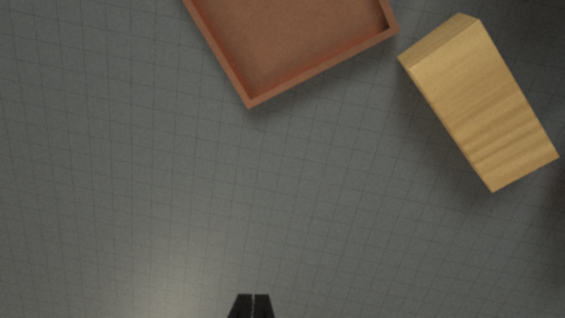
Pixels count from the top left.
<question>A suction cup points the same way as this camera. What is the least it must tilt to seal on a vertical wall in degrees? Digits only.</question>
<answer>63</answer>
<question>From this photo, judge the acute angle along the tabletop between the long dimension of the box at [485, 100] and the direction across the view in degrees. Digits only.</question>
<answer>50</answer>
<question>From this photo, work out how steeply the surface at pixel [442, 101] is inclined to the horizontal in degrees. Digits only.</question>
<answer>0</answer>
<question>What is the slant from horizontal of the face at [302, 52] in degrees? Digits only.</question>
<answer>0</answer>
